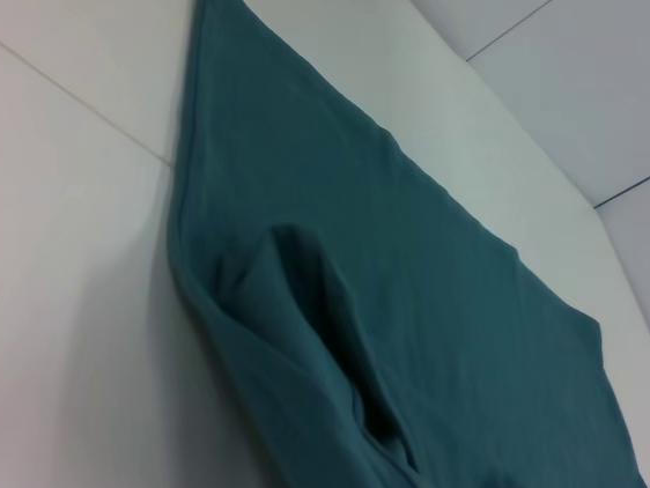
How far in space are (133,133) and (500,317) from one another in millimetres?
353

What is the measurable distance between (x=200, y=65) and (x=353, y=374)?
0.18m

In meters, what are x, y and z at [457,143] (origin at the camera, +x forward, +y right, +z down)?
(0.728, 0.136, -0.103)

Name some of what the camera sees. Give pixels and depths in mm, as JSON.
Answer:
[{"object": "table", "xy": [52, 309], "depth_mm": 234}, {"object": "shirt", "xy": [411, 309], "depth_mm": 447}]

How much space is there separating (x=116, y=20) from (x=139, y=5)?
0.03 m

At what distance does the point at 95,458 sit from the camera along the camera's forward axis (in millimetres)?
218

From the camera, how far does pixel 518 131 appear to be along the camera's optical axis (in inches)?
39.96

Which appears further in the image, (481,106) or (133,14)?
(481,106)

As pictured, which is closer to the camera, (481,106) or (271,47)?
(271,47)

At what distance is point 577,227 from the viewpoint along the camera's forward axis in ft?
3.27

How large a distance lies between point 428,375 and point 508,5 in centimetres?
64.6

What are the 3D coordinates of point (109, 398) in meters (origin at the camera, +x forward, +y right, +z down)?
(0.233, -0.071, 0.051)

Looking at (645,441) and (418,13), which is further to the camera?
(418,13)

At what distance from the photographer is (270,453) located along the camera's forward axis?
0.912ft

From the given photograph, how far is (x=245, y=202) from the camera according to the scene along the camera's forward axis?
35.6 centimetres

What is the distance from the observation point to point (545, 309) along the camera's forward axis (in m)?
0.67

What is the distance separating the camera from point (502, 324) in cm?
56.1

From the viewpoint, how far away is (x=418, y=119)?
66.4cm
